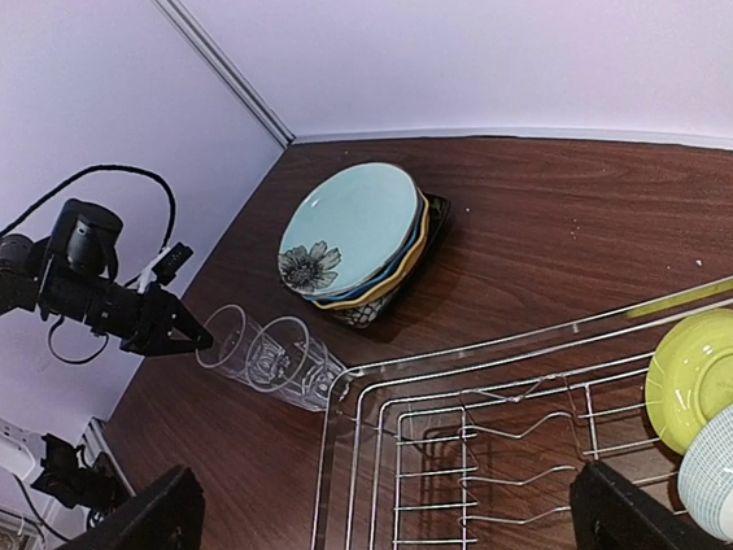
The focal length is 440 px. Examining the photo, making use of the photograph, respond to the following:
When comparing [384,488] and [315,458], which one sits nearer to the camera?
[384,488]

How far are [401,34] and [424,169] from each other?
0.197 m

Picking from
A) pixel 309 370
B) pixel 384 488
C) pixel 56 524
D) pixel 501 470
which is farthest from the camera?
pixel 56 524

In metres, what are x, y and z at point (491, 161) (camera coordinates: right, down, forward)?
(0.165, -0.150, 0.555)

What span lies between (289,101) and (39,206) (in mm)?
519

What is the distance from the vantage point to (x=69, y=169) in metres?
0.635

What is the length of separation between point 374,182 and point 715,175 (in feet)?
1.337

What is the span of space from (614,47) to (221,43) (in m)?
0.700

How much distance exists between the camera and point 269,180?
0.848 meters

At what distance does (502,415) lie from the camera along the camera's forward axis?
0.367 m

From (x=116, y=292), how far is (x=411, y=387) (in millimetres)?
329

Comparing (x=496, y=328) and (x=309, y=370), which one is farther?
(x=309, y=370)

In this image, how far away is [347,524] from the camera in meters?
0.377

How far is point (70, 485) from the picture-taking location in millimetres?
489

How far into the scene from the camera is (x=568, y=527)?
0.922 ft

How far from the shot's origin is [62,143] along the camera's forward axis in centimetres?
61.6

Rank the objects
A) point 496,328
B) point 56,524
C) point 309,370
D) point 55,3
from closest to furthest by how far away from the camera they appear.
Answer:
point 496,328 → point 309,370 → point 55,3 → point 56,524

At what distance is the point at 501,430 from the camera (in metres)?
0.360

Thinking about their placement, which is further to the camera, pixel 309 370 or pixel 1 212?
pixel 1 212

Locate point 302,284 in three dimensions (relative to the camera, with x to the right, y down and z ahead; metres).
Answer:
(-0.074, 0.011, 0.511)

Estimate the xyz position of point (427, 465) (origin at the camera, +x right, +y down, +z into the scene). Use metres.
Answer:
(0.055, 0.175, 0.377)

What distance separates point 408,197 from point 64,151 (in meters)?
0.602

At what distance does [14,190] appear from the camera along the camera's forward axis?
569 mm
